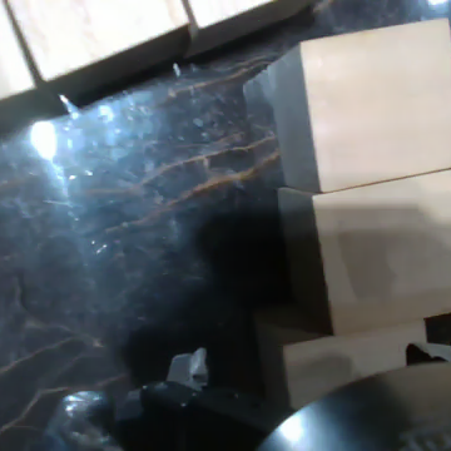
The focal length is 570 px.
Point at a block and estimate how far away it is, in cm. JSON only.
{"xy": [375, 236], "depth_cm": 22.7}
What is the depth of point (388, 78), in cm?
22.0
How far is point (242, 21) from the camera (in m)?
0.231
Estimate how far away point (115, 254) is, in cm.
27.3
